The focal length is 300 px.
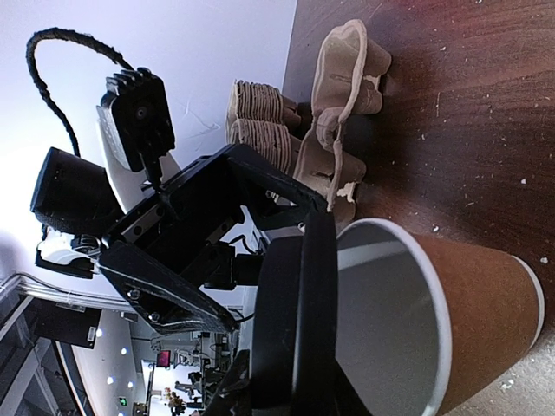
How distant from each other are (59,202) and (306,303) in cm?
20.5

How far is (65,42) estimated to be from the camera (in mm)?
507

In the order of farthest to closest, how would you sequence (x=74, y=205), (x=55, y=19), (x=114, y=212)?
(x=55, y=19), (x=114, y=212), (x=74, y=205)

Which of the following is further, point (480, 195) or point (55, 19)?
point (55, 19)

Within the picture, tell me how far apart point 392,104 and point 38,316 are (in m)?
1.094

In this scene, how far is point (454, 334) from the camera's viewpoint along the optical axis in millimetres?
62

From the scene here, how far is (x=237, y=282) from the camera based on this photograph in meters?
0.529

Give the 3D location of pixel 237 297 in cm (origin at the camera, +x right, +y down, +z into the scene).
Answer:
(-12.3, 25.5, 78.3)

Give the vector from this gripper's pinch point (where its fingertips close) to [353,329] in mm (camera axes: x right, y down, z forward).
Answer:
(32, 3, 35)

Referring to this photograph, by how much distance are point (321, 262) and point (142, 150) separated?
12.5 centimetres

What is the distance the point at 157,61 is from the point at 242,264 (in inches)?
19.86

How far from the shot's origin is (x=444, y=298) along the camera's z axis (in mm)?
66

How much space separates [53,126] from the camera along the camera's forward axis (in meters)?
0.554

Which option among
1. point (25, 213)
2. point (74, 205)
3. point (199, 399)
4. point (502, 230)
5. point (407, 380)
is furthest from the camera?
point (199, 399)

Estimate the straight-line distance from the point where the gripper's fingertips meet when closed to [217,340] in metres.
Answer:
1.375

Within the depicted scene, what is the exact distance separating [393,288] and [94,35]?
2.594 feet

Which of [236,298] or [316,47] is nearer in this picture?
[316,47]

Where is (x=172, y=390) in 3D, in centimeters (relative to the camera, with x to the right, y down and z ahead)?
(-140.3, 236.9, 308.3)

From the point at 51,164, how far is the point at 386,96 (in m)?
0.284

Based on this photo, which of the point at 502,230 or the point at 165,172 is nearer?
the point at 502,230

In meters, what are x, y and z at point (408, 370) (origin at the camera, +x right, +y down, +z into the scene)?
(0.056, 0.073, 0.108)

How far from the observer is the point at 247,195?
0.205 meters

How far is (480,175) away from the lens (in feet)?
0.476

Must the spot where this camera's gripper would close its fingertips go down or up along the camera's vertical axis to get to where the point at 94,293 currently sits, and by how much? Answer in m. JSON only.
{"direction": "down", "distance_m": 0.197}

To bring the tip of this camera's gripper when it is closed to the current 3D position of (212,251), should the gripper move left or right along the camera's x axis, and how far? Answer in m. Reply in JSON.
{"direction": "left", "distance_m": 0.050}

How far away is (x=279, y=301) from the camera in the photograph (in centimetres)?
7.5

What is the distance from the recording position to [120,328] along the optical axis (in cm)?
377.0
